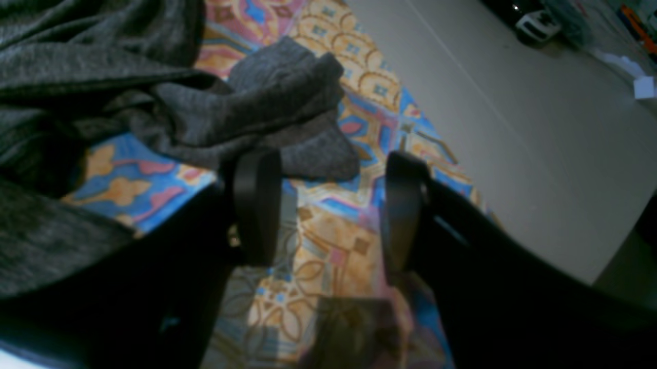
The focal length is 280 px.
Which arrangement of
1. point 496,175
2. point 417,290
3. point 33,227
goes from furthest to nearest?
point 496,175
point 417,290
point 33,227

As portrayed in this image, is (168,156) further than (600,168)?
No

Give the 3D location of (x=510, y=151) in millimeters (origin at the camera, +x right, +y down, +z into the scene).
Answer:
(132, -24, 202)

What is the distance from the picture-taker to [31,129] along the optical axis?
0.329 ft

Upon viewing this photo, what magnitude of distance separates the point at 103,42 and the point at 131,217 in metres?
0.082

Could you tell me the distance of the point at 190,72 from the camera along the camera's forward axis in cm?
12.8

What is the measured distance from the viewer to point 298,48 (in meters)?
0.165

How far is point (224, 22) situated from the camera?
170 millimetres

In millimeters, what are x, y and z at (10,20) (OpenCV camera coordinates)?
(-144, -75, 124)

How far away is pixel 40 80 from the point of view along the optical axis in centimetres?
10.6

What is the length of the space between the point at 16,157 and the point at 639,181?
413 mm

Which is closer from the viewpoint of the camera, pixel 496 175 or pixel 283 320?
pixel 283 320

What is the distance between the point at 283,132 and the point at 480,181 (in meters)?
0.128

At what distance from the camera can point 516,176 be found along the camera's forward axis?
192 millimetres

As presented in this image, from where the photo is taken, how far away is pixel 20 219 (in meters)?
0.091

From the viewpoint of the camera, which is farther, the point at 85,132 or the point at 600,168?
the point at 600,168

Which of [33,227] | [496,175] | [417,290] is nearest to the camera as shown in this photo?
[33,227]

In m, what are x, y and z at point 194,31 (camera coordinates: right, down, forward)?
(-0.073, -0.085, 0.154)

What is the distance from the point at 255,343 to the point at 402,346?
6.2cm

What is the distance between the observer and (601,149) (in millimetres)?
248

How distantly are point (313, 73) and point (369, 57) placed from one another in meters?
0.073

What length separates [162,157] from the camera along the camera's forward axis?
122 mm

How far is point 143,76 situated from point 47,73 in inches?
1.30
